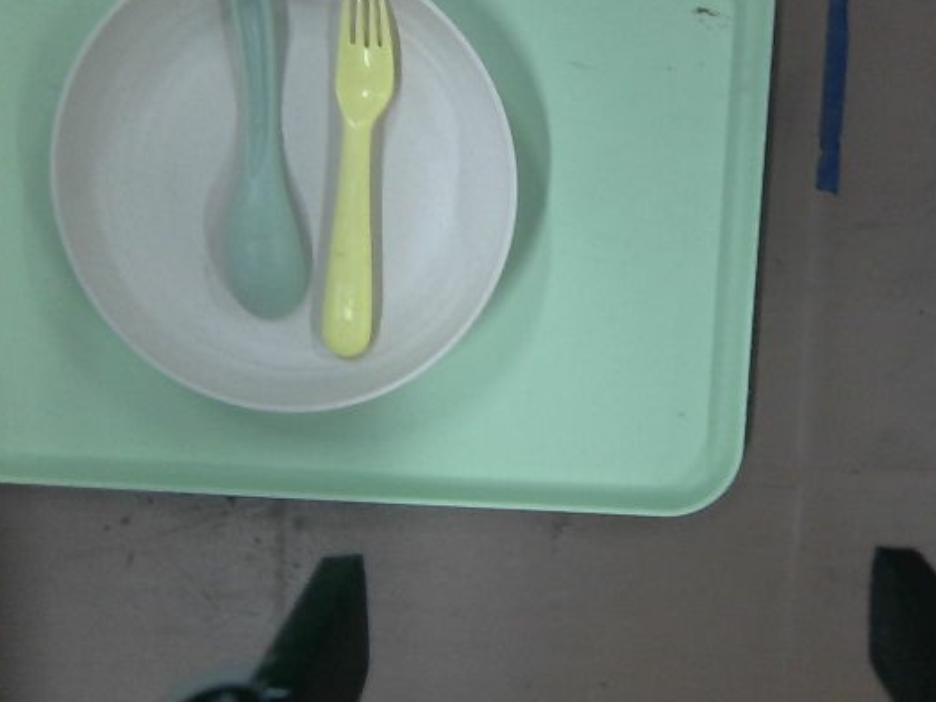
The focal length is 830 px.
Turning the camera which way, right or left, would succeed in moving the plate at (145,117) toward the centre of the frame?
left
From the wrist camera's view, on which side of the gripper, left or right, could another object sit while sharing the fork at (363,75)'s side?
left
